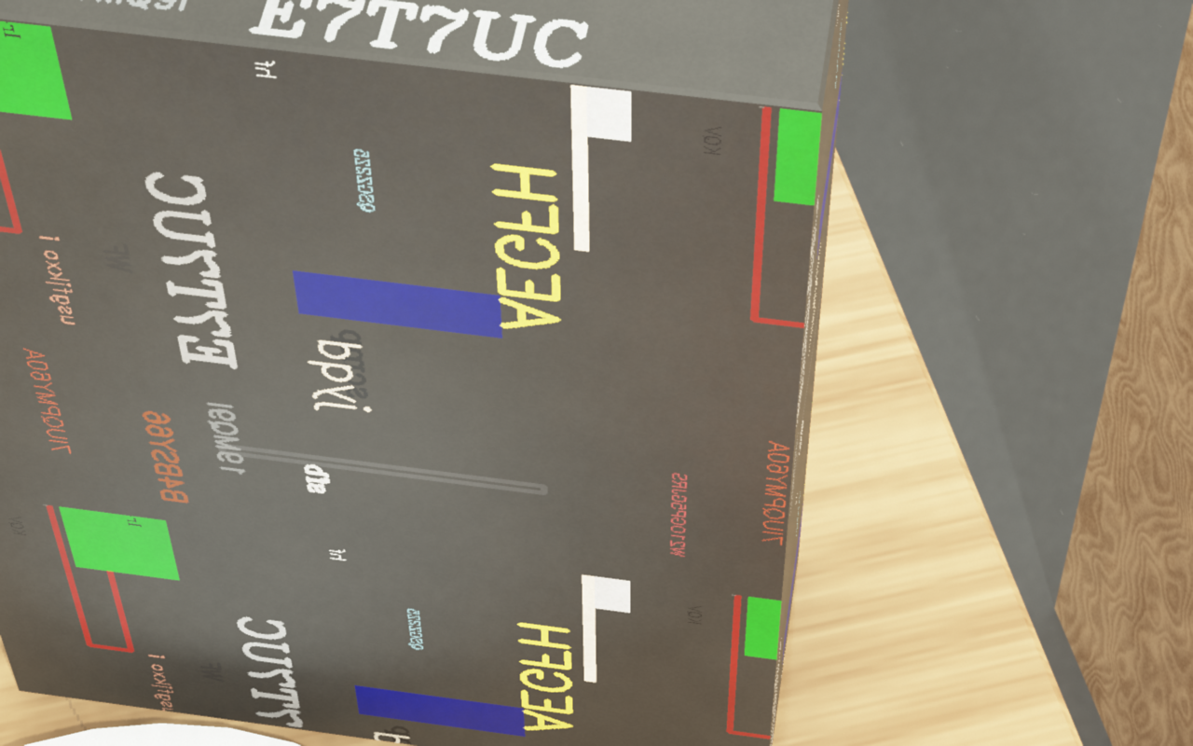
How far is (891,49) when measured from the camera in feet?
6.100

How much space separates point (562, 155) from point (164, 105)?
2.57 inches

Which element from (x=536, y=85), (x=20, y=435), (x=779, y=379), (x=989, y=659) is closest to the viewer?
(x=536, y=85)

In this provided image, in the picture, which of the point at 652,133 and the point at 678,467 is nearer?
the point at 652,133

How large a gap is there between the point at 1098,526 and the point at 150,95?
1096 millimetres

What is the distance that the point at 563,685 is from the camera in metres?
0.570

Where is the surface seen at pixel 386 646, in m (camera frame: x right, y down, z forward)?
(-0.043, 0.056, 0.569)

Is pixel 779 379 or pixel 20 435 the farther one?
pixel 20 435

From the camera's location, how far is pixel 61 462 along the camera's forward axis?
0.534 m

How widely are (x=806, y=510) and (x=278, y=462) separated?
0.525ft

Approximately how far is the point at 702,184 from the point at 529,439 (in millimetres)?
81

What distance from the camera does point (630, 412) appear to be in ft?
1.611

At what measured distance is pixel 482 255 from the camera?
0.463 meters

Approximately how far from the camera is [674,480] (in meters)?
0.506

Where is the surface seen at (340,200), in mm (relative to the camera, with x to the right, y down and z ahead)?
(-42, -29, 457)

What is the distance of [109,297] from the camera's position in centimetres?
48.9

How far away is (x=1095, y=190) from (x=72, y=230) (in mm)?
1373

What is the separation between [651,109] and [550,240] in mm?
38

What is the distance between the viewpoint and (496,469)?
0.512m

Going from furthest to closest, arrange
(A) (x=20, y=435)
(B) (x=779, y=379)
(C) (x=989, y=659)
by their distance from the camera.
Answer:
(C) (x=989, y=659)
(A) (x=20, y=435)
(B) (x=779, y=379)

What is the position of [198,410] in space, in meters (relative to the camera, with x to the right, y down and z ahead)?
(-0.074, 0.007, 0.512)

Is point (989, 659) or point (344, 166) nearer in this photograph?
point (344, 166)

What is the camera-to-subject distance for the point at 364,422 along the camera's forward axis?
0.507 metres
